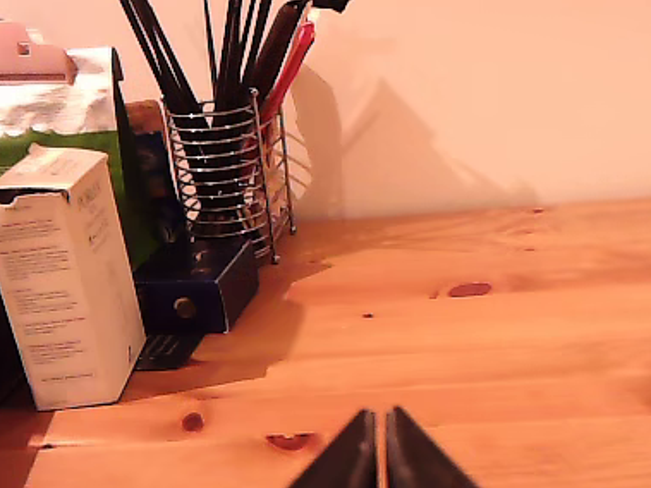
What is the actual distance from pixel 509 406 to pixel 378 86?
41.9 cm

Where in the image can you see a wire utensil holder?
(225,174)

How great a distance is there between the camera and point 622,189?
32.05 inches

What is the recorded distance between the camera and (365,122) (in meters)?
0.82

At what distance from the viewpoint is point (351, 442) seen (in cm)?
11.6

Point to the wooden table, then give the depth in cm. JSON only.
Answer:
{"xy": [548, 308], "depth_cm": 61.1}

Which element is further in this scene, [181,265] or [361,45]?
[361,45]

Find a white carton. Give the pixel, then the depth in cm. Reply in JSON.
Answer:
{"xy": [60, 274], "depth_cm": 48.3}

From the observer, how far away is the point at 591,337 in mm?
552

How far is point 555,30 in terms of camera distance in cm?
76.7

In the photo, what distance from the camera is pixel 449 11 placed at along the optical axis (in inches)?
30.35

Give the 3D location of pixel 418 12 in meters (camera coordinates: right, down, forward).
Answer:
(0.092, -0.229, 0.774)

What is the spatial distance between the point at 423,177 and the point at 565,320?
11.45 inches

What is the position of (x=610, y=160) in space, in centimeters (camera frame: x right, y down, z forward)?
(29.9, -8.7, 80.6)

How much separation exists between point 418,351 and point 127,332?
21.4cm

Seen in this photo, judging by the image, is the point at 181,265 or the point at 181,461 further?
the point at 181,265

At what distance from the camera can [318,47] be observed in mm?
795

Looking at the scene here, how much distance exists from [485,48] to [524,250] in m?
0.21

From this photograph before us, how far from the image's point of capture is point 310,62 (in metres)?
0.80

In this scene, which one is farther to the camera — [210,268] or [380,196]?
[380,196]
